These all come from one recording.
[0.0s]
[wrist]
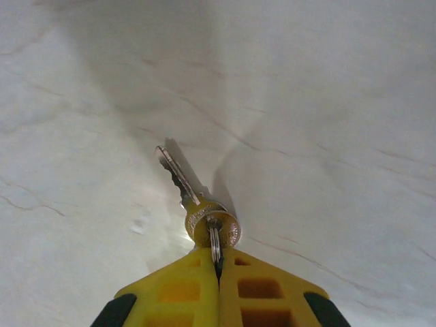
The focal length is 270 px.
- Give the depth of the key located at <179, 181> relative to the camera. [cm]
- It's roughly 9.5cm from the lens.
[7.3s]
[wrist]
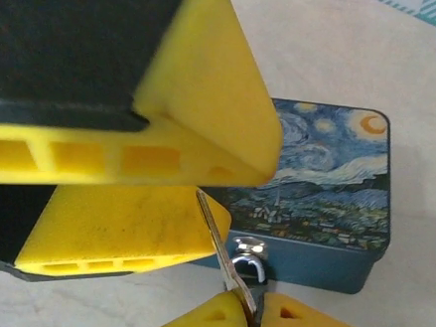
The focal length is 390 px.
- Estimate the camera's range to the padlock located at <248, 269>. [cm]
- Close to 27.5cm.
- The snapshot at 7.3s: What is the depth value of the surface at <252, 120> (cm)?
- Roughly 7.5cm.
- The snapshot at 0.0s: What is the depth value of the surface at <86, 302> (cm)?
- Somewhere near 12.3cm.
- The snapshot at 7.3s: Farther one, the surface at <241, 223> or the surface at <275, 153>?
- The surface at <241, 223> is further away.
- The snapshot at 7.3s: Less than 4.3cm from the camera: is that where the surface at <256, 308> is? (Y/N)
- N
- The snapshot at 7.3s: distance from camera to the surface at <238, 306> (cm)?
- It's 8.3cm away.
